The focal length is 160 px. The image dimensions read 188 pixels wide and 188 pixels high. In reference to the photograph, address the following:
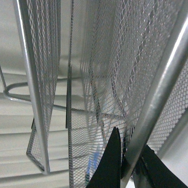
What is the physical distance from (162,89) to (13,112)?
53.3cm

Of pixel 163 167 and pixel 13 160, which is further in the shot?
pixel 13 160

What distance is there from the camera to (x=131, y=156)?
0.240ft

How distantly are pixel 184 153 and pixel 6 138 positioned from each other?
0.597 m

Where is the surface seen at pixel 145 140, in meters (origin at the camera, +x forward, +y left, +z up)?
(0.068, -0.023, -0.021)

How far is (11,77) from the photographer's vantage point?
43.1 cm

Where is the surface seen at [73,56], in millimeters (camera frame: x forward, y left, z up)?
(429, 55, 101)

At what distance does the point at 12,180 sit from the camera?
0.759 meters

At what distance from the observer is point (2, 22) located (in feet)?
1.212

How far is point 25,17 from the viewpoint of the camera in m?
0.086

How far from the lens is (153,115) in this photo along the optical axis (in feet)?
0.205

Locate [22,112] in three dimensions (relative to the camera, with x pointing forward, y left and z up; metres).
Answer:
(0.517, 0.230, -0.062)

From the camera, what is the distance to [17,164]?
0.702m

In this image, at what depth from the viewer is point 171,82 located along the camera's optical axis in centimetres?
5.8

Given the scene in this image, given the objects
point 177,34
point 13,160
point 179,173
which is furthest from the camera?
point 13,160

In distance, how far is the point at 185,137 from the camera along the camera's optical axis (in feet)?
0.553

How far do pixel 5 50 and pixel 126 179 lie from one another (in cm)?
43.3

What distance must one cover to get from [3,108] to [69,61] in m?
0.252

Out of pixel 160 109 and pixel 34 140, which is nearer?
pixel 160 109

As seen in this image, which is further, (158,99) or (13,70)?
(13,70)

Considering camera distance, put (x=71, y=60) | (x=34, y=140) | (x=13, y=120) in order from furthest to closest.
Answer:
(x=13, y=120)
(x=71, y=60)
(x=34, y=140)

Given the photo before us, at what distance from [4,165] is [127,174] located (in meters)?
0.769
